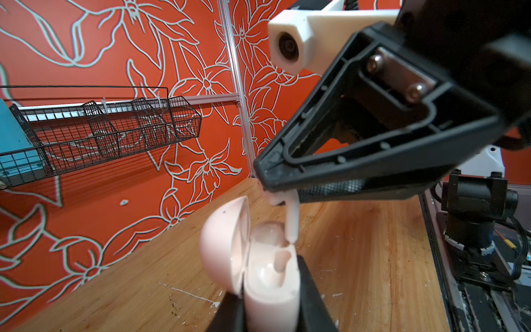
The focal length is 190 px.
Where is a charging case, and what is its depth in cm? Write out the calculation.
Location: (251, 259)
Endpoints: (227, 290), (291, 244)
Apparent span = √((291 - 227)² + (290 - 244)²) = 79 px
True span ≈ 3.0 cm
Distance from the camera = focal length · true span / apparent span = 190 · 3.0 / 79 = 7.2 cm
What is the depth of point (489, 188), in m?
0.32
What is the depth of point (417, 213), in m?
0.48
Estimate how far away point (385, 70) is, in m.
0.10
